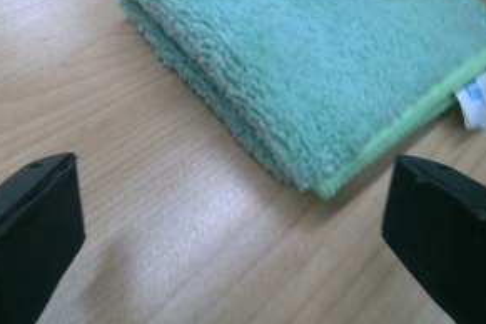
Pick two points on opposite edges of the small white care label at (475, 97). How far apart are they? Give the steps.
True span: about 1.8 cm
Edges: (471, 82), (485, 125)
Span in the image = sqrt((485 - 471)^2 + (125 - 82)^2) = 45 px
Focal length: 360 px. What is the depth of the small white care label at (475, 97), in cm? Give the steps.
Depth = focal length * true span / span in the image = 360 * 1.8 / 45 = 14.4 cm
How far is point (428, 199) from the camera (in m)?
0.074
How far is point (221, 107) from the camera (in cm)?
13.9
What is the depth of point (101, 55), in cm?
15.8
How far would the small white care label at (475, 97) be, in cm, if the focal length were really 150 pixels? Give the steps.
Depth = focal length * true span / span in the image = 150 * 1.8 / 45 = 6.0 cm
